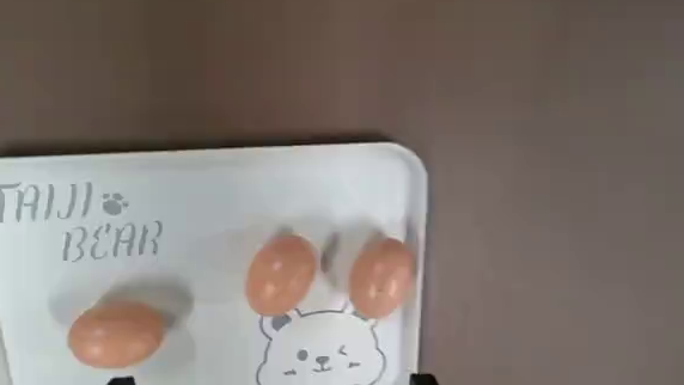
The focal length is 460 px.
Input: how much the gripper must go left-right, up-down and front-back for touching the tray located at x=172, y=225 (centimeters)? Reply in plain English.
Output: 8.0 centimetres left, 2.9 centimetres up and 16.1 centimetres forward from the fingertips.
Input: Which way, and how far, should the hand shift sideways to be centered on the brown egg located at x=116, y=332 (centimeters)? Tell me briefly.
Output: About 11.3 centimetres left.
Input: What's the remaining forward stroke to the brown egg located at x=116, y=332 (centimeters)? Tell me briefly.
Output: About 13.9 centimetres.
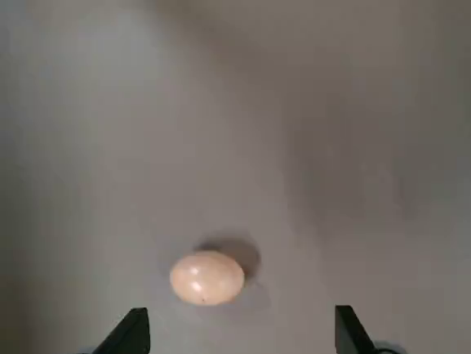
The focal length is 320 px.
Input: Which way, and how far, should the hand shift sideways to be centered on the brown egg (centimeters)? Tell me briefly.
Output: About 3.3 centimetres left.
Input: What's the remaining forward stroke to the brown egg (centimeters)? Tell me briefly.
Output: About 8.2 centimetres.
